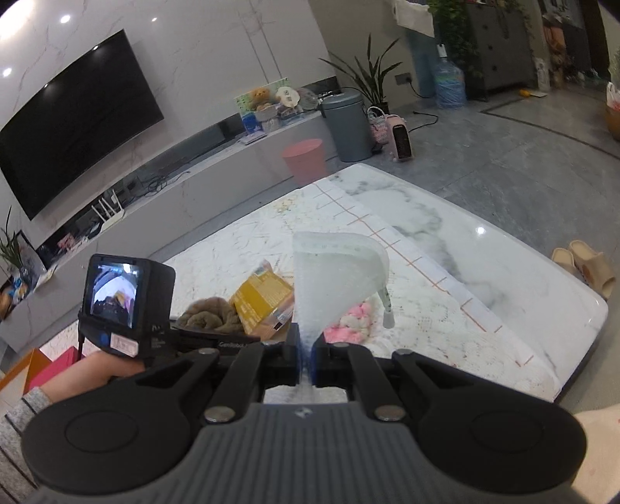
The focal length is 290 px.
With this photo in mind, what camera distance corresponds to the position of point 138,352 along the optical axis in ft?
0.57

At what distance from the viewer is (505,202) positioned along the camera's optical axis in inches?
36.30

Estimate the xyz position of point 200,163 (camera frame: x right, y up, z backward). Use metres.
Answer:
(-0.646, 0.596, -1.614)

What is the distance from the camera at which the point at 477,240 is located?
325 mm

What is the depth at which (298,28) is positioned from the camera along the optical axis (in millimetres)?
1447

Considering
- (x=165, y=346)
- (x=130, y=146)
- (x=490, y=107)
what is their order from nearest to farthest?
(x=165, y=346), (x=130, y=146), (x=490, y=107)

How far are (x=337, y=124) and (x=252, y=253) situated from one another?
4.262 feet

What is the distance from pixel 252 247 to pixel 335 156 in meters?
1.43

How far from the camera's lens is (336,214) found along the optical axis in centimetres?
47.2

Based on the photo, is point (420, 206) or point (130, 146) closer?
point (420, 206)

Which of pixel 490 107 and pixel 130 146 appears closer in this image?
pixel 130 146

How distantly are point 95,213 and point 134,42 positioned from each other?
1.13 meters

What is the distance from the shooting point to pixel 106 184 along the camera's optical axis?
1.50m

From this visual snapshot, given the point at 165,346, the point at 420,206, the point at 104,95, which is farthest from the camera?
the point at 104,95

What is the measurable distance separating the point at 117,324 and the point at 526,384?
0.33m

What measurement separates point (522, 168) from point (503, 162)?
111mm

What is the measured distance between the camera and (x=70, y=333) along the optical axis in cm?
49.2

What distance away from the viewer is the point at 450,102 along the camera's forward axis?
1901 millimetres

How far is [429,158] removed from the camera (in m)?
1.36

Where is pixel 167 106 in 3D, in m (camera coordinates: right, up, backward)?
(-0.840, 0.937, -1.436)

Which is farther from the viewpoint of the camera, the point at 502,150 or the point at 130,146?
the point at 130,146

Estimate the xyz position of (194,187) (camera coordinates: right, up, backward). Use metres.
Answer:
(-0.638, 0.420, -1.534)

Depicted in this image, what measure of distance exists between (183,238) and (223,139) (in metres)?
0.68
